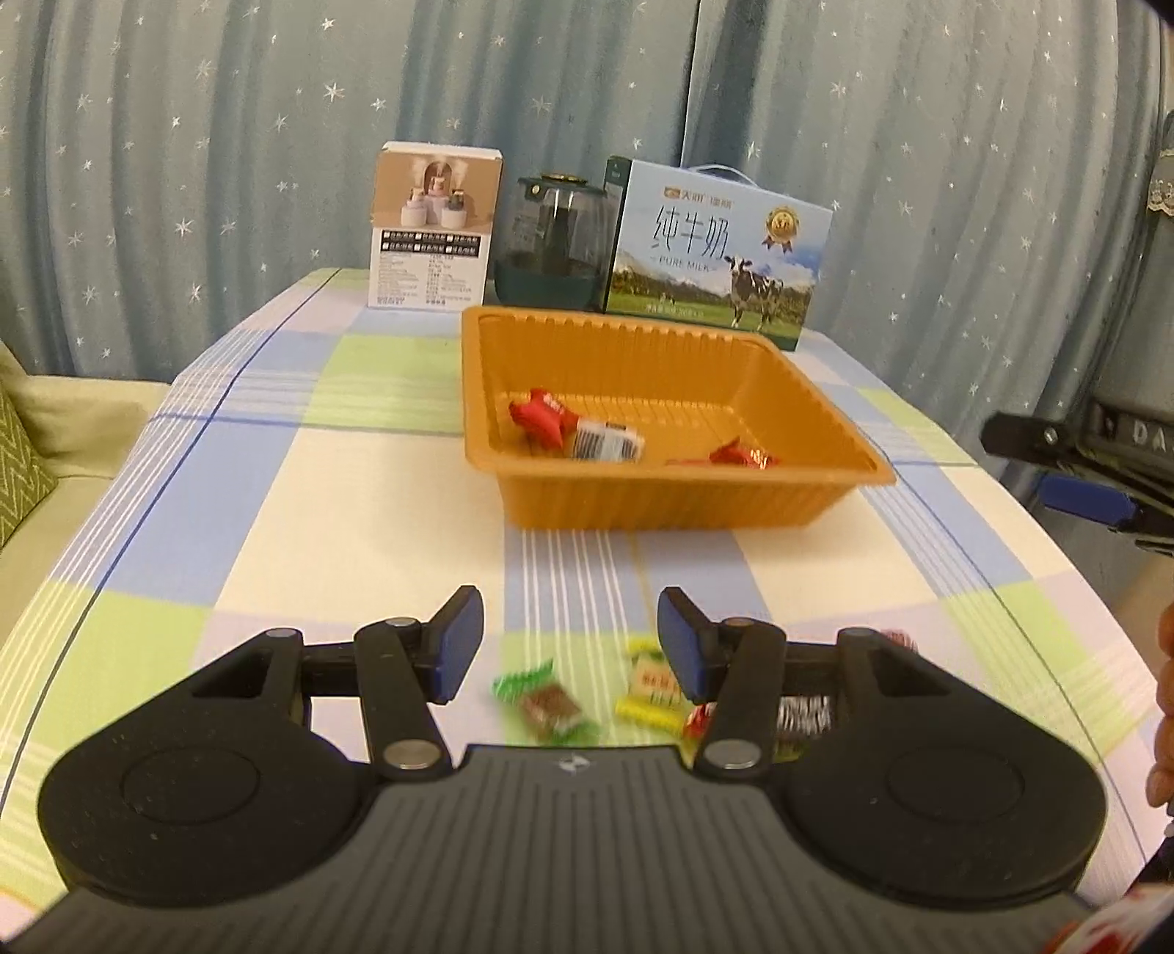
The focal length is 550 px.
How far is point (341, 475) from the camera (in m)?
0.330
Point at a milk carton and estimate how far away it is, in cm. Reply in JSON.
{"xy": [716, 250], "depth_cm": 60.9}
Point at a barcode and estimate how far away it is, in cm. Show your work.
Location: (606, 441)
Edge pixels: (574, 437), (642, 451)
Span in pixels = sqrt((642 - 574)**2 + (451 - 437)**2) = 69 px
True span ~ 5.0 cm
Distance from the camera = focal length * true span / span in pixels = 550 * 5.0 / 69 = 39.9 cm
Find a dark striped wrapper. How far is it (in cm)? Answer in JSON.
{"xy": [804, 714], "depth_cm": 21.0}
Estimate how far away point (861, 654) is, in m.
0.081
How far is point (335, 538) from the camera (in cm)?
28.4
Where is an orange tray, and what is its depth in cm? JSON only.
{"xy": [808, 412], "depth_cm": 40.3}
